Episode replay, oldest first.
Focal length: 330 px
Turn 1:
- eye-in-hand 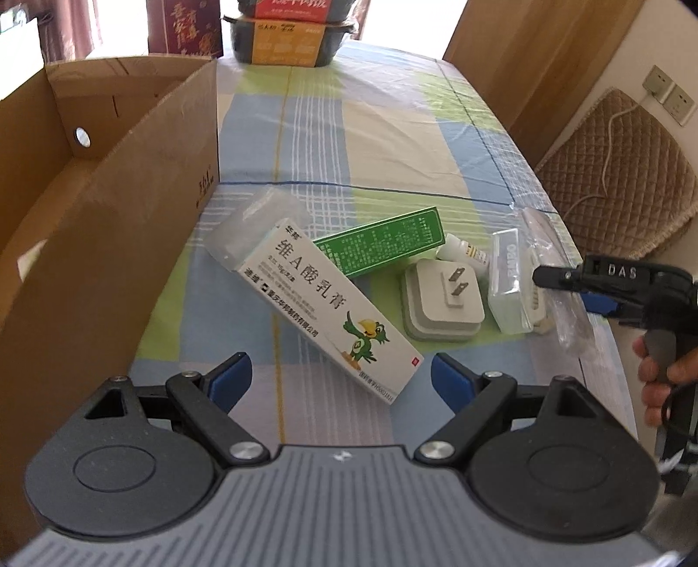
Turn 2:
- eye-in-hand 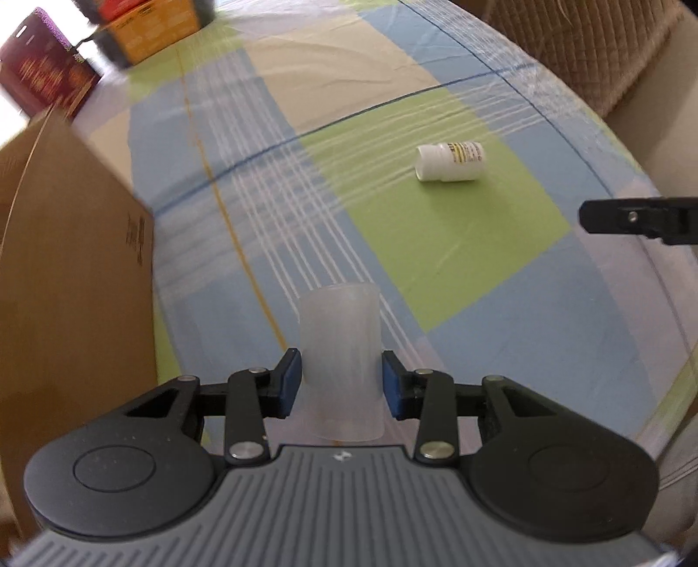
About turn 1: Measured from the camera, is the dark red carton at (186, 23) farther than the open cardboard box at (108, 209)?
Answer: Yes
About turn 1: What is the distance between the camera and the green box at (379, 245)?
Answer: The depth at the green box at (379, 245) is 21.6 centimetres.
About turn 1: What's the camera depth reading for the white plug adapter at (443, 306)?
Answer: Seen from the camera, the white plug adapter at (443, 306) lies at a depth of 23.4 centimetres.
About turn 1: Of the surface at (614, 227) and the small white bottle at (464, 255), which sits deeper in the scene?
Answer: Of the surface at (614, 227) and the small white bottle at (464, 255), the one with the larger depth is the surface at (614, 227).
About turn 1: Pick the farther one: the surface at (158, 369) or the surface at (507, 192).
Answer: Between the surface at (158, 369) and the surface at (507, 192), the greater distance from the camera belongs to the surface at (507, 192).
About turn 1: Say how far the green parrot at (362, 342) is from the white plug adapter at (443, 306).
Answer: The green parrot at (362, 342) and the white plug adapter at (443, 306) are 8.3 centimetres apart.
